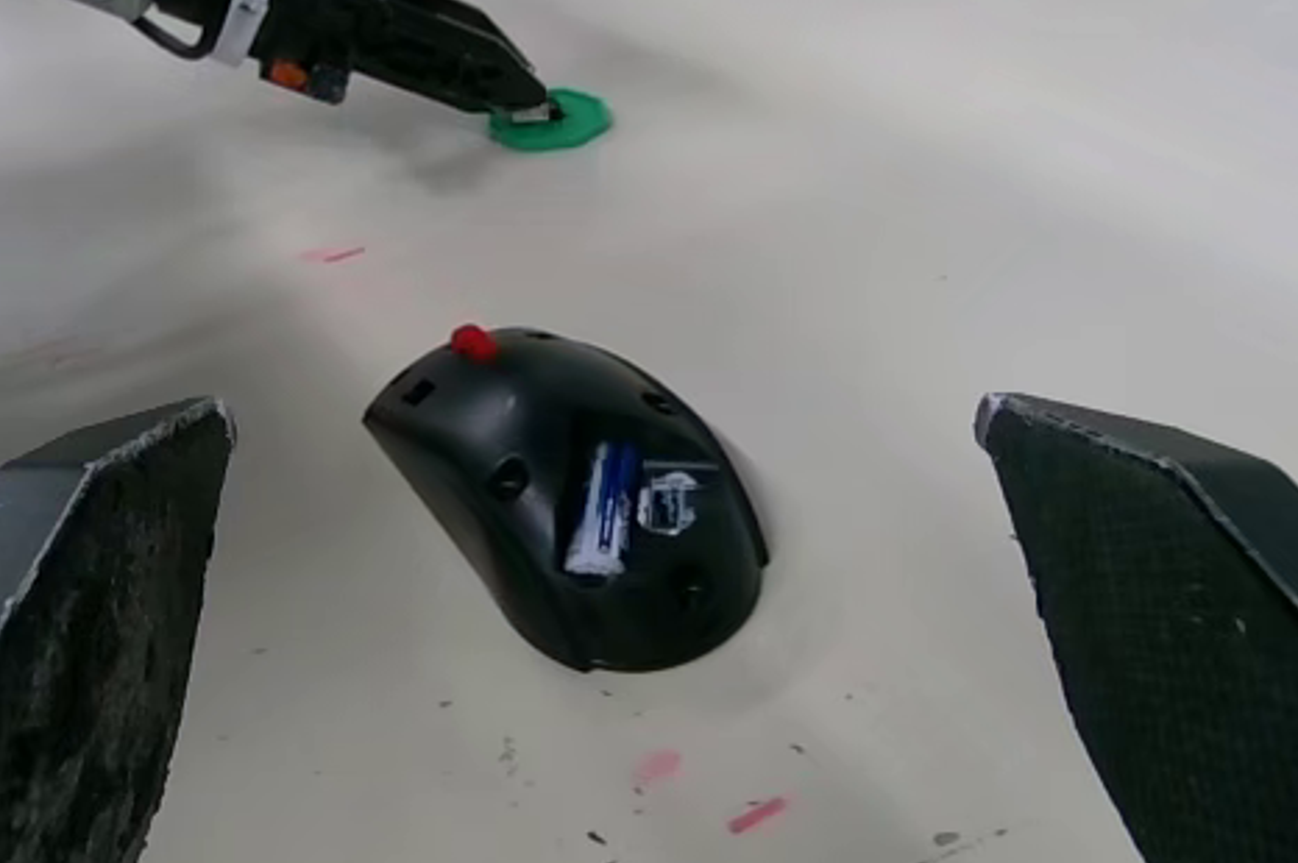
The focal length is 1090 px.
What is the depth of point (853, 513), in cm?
24.8
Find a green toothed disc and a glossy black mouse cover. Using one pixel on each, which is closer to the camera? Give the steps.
Green toothed disc: pixel (586, 121), depth ≈ 41.4 cm
Glossy black mouse cover: pixel (577, 483), depth ≈ 22.9 cm
Comparison: 22.9 < 41.4
Closer: glossy black mouse cover
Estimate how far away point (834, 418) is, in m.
0.27
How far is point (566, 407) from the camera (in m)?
0.24
